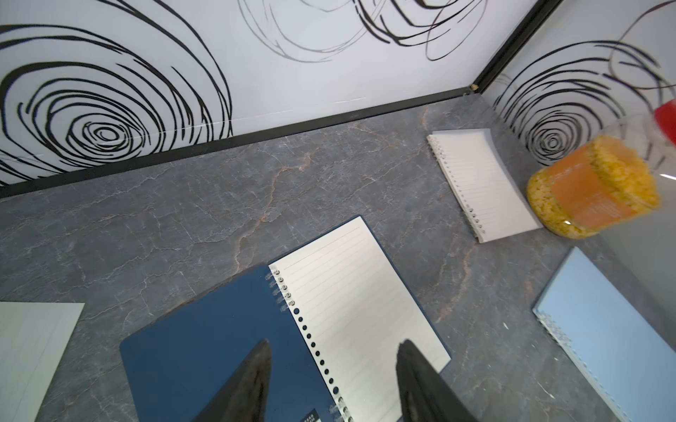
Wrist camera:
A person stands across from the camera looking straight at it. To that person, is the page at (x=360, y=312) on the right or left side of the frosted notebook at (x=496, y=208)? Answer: right
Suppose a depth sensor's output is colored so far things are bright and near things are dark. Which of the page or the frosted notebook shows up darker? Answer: the page
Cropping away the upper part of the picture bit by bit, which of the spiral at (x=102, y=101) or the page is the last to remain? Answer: the page
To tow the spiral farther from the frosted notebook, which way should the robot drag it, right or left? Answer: left
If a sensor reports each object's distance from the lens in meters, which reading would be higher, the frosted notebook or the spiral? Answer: the frosted notebook
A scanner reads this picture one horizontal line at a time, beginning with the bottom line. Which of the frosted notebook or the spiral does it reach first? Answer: the frosted notebook
